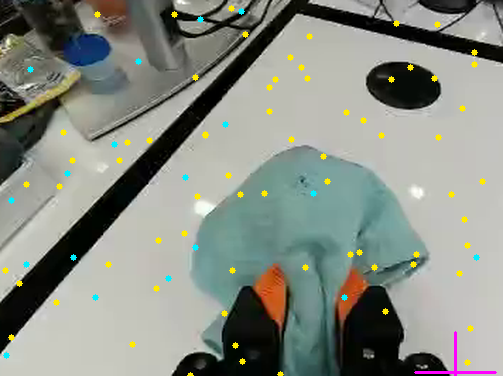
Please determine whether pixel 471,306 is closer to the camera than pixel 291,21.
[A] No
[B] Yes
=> B
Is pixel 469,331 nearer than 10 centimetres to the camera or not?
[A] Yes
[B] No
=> B
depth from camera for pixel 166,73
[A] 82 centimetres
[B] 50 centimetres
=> B
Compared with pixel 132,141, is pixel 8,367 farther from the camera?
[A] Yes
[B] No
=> B
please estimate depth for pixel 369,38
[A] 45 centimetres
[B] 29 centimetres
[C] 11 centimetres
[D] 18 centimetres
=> A
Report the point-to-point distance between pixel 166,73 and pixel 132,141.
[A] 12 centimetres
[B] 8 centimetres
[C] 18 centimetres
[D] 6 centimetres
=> A
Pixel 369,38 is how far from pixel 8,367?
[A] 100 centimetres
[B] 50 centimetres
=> B
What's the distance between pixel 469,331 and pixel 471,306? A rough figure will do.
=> 2 centimetres
